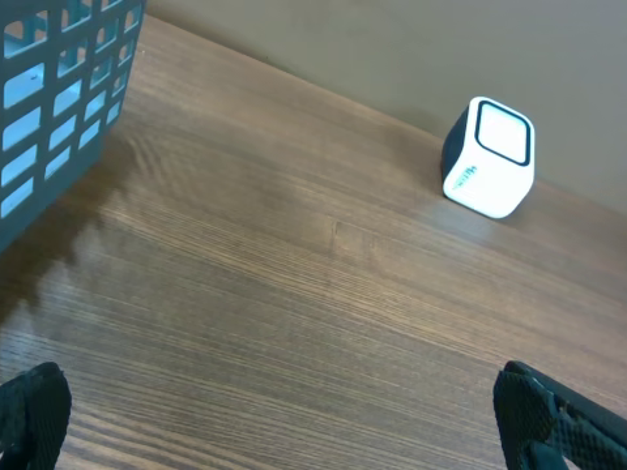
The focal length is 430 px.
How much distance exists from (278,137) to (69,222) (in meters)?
0.242

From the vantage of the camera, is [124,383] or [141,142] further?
[141,142]

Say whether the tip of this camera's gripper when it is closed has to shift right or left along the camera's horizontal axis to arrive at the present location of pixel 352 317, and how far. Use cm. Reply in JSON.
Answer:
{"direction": "right", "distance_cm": 3.5}

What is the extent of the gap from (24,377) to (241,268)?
22.9 centimetres

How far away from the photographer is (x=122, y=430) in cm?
20.5

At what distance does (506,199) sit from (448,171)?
70 mm

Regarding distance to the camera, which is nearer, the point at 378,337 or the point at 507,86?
the point at 378,337

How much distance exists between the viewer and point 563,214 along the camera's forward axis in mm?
606

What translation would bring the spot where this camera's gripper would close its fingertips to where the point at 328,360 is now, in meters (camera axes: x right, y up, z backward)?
(0.016, -0.050, -0.188)

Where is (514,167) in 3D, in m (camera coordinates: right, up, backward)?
(0.221, 0.075, -0.482)

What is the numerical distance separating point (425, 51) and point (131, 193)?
17.02 inches

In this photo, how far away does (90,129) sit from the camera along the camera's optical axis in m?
0.267

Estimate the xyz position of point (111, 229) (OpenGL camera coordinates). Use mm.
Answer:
(-141, 4, -287)

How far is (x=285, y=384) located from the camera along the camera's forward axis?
0.848ft

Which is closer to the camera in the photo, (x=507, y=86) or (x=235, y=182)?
(x=235, y=182)

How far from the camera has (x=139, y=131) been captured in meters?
0.375

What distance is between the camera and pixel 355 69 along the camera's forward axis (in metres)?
0.588

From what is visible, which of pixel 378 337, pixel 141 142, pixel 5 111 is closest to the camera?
pixel 5 111

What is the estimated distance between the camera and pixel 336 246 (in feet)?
1.213

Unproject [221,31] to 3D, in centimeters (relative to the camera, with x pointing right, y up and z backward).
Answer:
(-12.7, 27.8, -57.2)

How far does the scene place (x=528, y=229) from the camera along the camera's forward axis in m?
0.533

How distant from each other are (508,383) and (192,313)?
211 mm

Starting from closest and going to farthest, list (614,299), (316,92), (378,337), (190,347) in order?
(190,347) → (378,337) → (614,299) → (316,92)

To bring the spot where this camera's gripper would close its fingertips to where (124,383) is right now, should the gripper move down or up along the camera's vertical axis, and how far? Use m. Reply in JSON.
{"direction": "down", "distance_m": 0.046}

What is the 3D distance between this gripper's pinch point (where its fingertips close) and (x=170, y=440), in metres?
0.151

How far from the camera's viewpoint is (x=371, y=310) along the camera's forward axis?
0.332m
